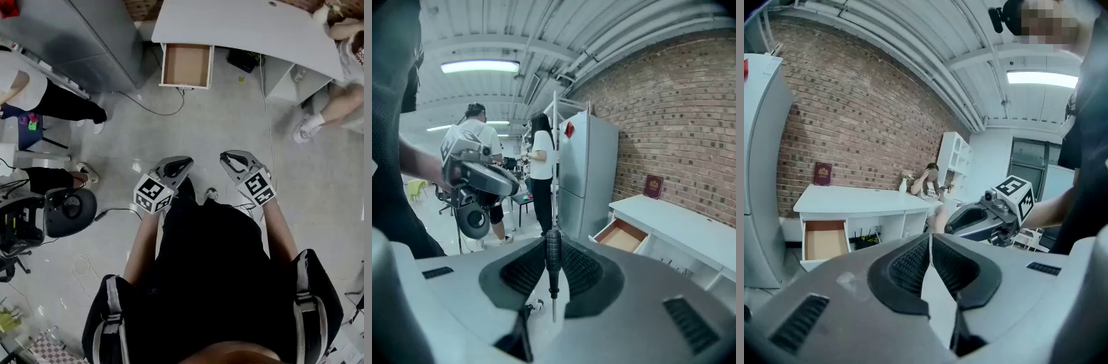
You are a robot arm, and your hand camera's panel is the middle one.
Q: What's the camera's distance to the screwdriver at x=552, y=257?
A: About 9.8 cm
Q: what is distance of the spot at pixel x=562, y=121 to the camera
A: About 150.4 cm
Q: Which is closer: the spot at pixel x=619, y=207, the spot at pixel x=550, y=243?
A: The spot at pixel x=550, y=243
